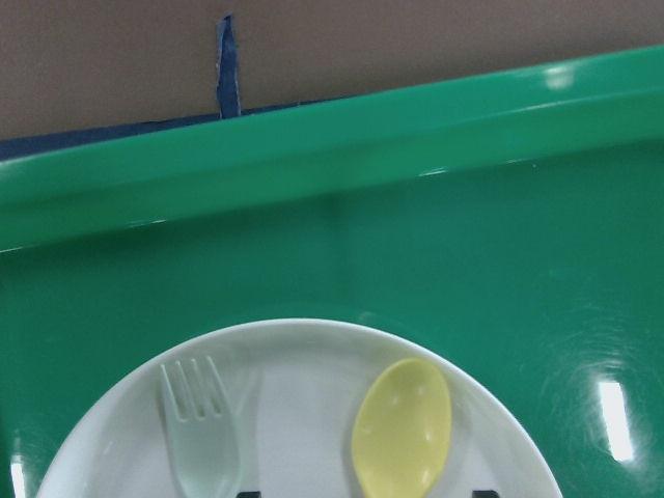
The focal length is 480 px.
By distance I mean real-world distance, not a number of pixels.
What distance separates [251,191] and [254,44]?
0.195ft

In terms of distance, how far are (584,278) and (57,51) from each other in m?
0.21

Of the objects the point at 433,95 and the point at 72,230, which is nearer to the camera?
the point at 433,95

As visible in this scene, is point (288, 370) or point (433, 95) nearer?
point (433, 95)

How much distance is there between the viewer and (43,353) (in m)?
0.18

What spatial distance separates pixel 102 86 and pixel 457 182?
138mm

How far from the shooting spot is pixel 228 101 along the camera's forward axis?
18.1cm

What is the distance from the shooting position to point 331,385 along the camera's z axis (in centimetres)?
17.1

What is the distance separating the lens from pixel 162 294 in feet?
0.58

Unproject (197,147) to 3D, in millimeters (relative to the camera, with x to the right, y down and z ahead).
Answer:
(-41, -32, 146)

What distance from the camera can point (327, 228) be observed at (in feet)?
0.58

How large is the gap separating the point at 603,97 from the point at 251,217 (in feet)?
0.40

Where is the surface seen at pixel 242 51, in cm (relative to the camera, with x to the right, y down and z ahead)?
(-3.4, -7.5, 18.0)

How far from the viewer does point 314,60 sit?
180 millimetres

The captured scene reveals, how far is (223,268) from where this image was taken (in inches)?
6.98

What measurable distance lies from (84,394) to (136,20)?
14.1 cm

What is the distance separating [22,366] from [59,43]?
122 mm

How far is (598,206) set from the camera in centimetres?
17.6

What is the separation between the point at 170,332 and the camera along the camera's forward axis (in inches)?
6.99

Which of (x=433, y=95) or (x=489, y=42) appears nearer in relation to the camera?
(x=433, y=95)

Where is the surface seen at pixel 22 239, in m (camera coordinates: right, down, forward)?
(-0.109, -0.004, 0.169)
